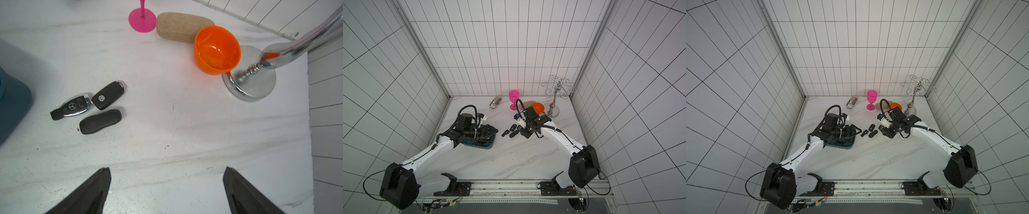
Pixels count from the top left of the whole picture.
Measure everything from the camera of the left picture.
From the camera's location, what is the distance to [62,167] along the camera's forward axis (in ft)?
0.85

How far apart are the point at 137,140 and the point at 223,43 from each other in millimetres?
351

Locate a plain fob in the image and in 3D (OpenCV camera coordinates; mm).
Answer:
(100,121), at (-149, 30, 268)

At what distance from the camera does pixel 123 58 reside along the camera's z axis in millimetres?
329

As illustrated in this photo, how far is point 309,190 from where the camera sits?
1.026 feet

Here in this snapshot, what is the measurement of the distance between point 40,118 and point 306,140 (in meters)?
0.69

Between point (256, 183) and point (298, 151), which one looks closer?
point (256, 183)

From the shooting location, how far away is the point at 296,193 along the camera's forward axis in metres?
0.31

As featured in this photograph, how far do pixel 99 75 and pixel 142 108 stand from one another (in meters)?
0.14

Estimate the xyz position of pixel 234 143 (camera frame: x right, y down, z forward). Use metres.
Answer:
(0.175, 0.089, 0.315)

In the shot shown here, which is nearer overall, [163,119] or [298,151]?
[163,119]

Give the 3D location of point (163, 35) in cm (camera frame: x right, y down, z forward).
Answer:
(-1.1, -20.0, 35.9)

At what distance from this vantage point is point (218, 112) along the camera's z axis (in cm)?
32.7

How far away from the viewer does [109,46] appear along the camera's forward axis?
33.1cm

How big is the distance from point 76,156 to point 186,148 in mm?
249

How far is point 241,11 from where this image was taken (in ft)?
1.39

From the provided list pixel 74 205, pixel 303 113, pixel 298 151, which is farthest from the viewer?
pixel 303 113

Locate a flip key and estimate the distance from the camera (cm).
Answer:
(108, 96), 28.7 cm

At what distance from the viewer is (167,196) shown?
27.2 centimetres
